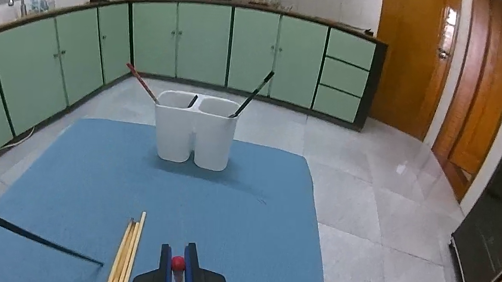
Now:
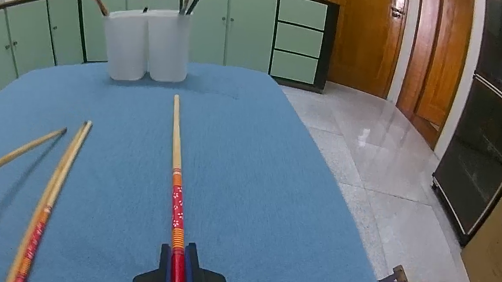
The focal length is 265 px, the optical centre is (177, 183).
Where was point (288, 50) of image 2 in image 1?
[332, 86]
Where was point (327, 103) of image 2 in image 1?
[363, 145]
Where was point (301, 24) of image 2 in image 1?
[348, 62]
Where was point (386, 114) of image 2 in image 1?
[420, 159]
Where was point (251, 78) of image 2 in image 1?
[285, 167]
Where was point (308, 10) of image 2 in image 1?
[356, 48]
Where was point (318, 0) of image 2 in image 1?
[367, 38]
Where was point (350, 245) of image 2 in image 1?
out of view
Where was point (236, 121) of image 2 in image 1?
[258, 234]
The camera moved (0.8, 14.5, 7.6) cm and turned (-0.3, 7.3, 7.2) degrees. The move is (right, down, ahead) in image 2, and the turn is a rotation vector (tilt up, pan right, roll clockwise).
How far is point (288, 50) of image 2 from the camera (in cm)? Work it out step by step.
In image 1: (332, 86)
Lens distortion: too large to triangulate
Depth by eye ≈ 171.3 cm
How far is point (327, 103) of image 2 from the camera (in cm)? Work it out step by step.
In image 1: (363, 145)
Lens distortion: too large to triangulate
Depth by eye ≈ 171.4 cm
